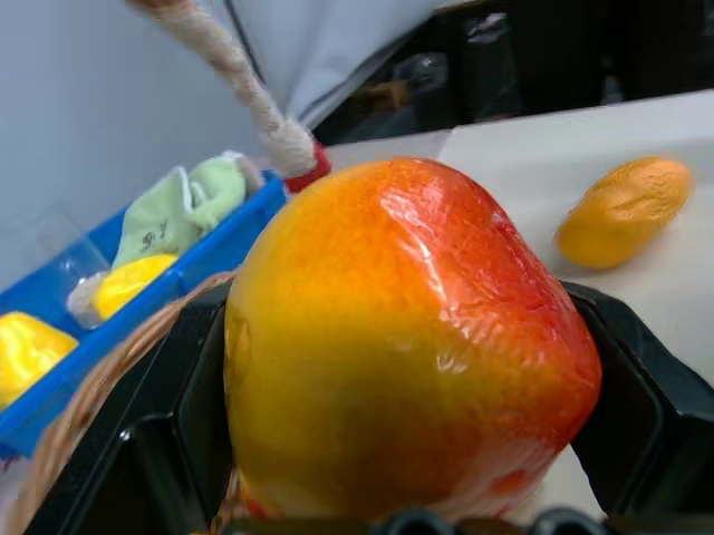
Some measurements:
Operator: Who's farther from the camera here, pixel (x=308, y=140) or pixel (x=367, y=212)?
Robot: Pixel (x=308, y=140).
Operator: Who's farther from the camera here, pixel (x=214, y=338) or pixel (x=156, y=270)?
Robot: Pixel (x=156, y=270).
Operator: For this image, determine the depth of the red fruit at pixel (x=402, y=336). Use inches.
Robot: Roughly 2.3 in.
Operator: what is distance of pixel (x=306, y=379) to the camera
Use inches.
Robot: Roughly 2.4 in.
Operator: Pixel (x=227, y=406) — depth, in inches?
Robot: Roughly 2.8 in.
Operator: Let me know the depth of pixel (x=302, y=468). Use inches.
Robot: Roughly 2.6 in.
